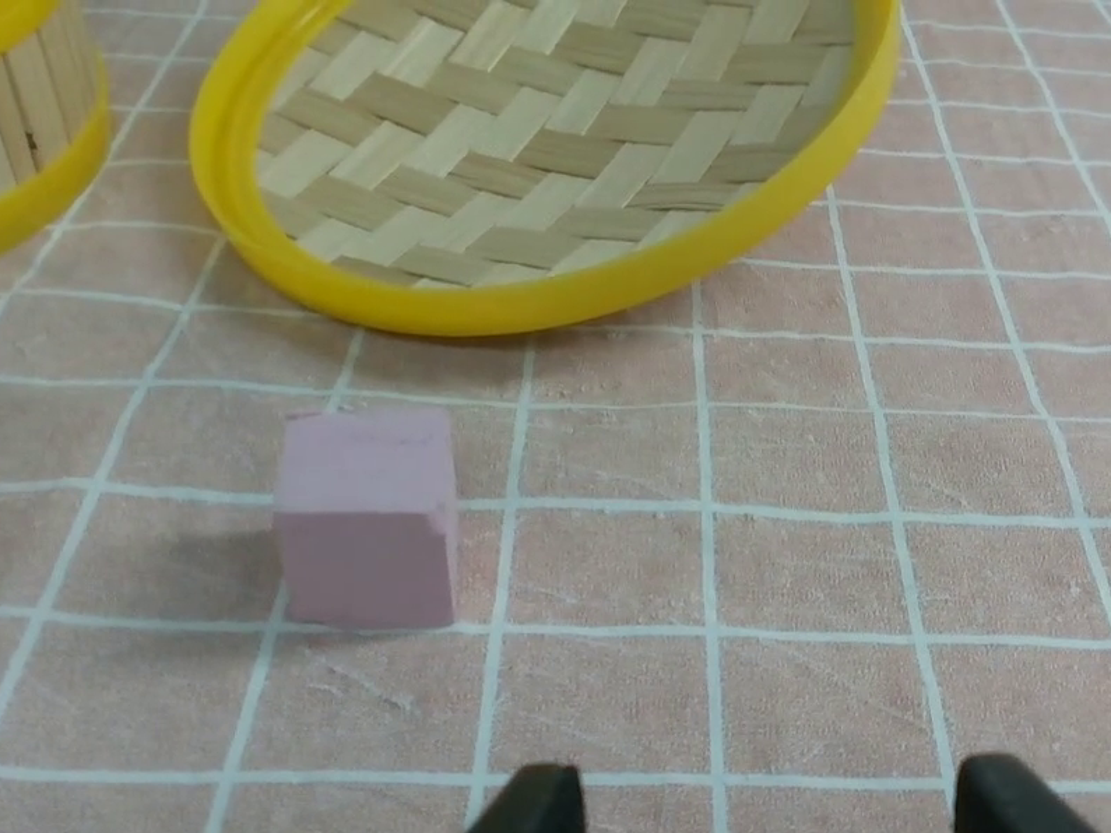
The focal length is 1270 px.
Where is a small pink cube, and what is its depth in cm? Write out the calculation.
Position in the image: (369, 491)
Endpoints: (366, 411), (366, 629)
Apparent span = 629 − 411 = 218 px
True span ≈ 4.8 cm
Distance from the camera = focal length × true span / apparent span = 1270 × 4.8 / 218 = 28.0 cm
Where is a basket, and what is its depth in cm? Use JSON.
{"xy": [487, 165], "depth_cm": 40.8}
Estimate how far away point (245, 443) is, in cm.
32.5
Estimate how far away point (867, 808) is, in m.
0.256
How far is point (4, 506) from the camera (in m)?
0.303
